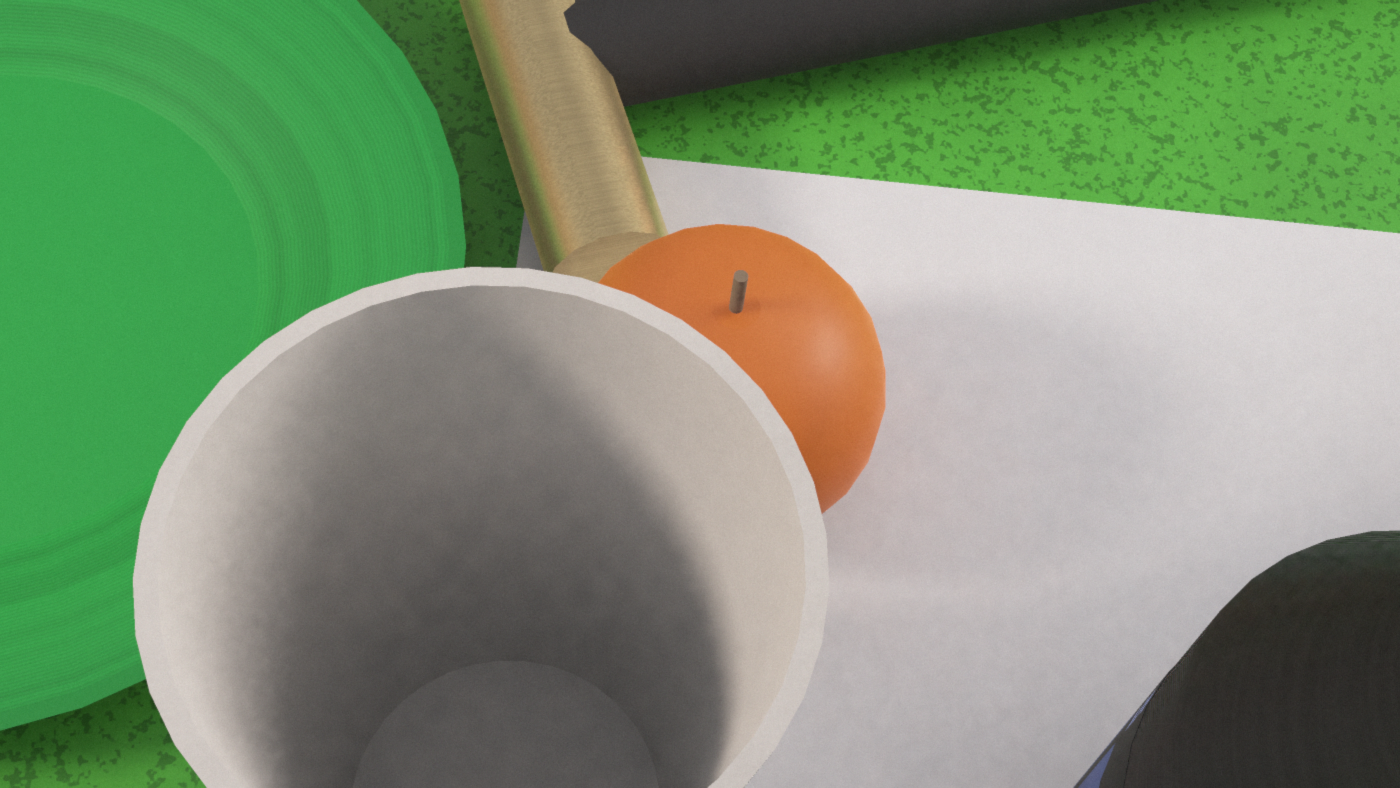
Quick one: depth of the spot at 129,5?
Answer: 40.2 centimetres
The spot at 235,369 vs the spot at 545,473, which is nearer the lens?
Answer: The spot at 235,369
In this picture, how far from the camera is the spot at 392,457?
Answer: 27.7 centimetres
